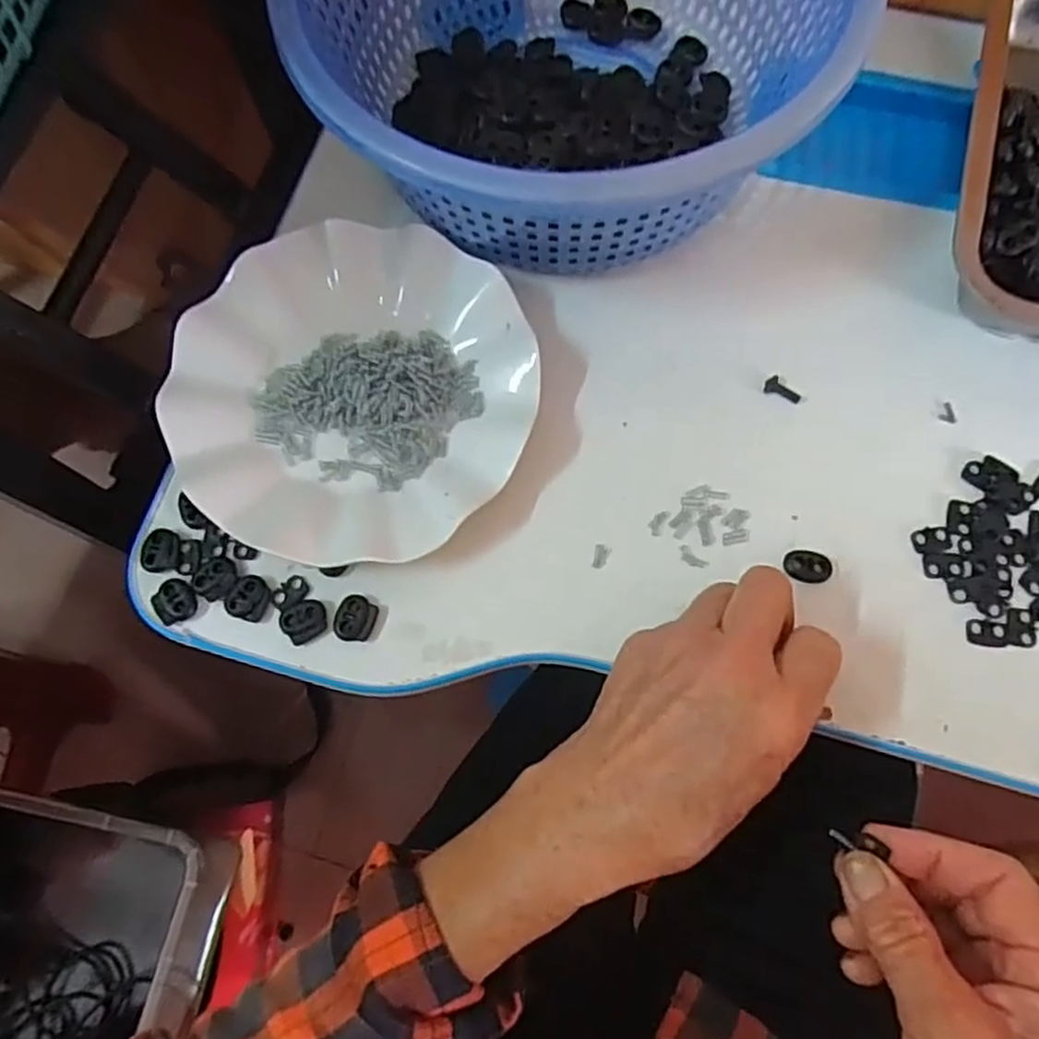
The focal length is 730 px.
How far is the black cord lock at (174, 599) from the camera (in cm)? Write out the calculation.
Endpoints: (163, 582), (186, 621)
True span ≈ 2.2 cm
Span in the image = √((186 − 163)² + (621 − 582)²) = 45 px
Depth = focal length × true span ÷ span in the image = 730 × 2.2 ÷ 45 = 35.7 cm
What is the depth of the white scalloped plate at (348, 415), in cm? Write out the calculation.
Endpoints: (156, 398), (540, 398)
True span ≈ 19.5 cm
Span in the image = 540 − 156 = 384 px
Depth = focal length × true span ÷ span in the image = 730 × 19.5 ÷ 384 = 37.1 cm
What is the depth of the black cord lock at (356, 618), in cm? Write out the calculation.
Endpoints: (356, 594), (356, 642)
True span ≈ 2.2 cm
Span in the image = 642 − 594 = 48 px
Depth = focal length × true span ÷ span in the image = 730 × 2.2 ÷ 48 = 33.5 cm
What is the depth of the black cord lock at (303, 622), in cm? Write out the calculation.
Endpoints: (281, 630), (325, 607)
True span ≈ 2.4 cm
Span in the image = √((325 − 281)² + (630 − 607)²) = 50 px
Depth = focal length × true span ÷ span in the image = 730 × 2.4 ÷ 50 = 35.0 cm
